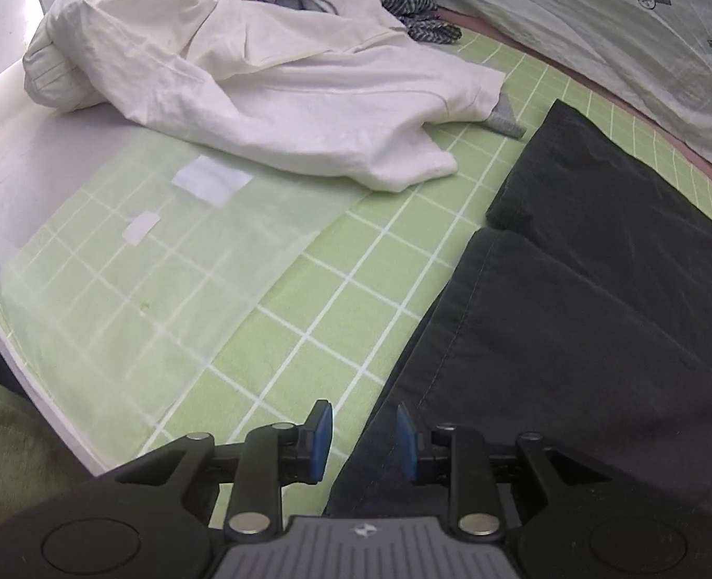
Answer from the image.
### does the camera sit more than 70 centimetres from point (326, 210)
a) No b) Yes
a) No

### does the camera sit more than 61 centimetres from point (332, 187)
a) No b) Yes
a) No

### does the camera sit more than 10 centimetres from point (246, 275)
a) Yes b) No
a) Yes

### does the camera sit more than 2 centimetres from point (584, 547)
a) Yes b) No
a) Yes

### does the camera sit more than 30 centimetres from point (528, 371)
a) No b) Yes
a) No

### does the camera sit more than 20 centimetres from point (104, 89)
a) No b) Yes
b) Yes

